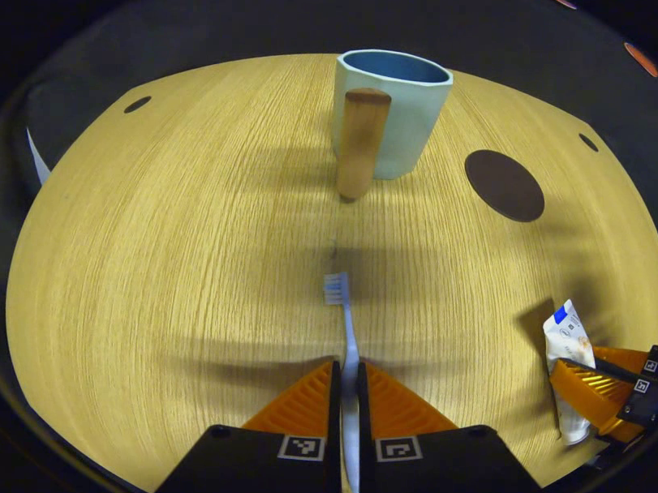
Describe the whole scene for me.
A gripper with orange and black fingers holds a slim, pale toothbrush over a light wooden table. A pale blue-green cup with a brown handle stands towards the back, and on the right a second orange gripper is at a white printed tube. The area beyond the table is dark.
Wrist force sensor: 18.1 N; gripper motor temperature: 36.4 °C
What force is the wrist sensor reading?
The wrist sensor is reading 18.1 N.
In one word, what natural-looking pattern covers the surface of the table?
Woodgrain
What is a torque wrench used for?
A torque wrench is used to tighten a bolt or nut to a set amount of turning force.
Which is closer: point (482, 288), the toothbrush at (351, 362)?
The toothbrush at (351, 362)
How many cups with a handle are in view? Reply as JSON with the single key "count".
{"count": 1}
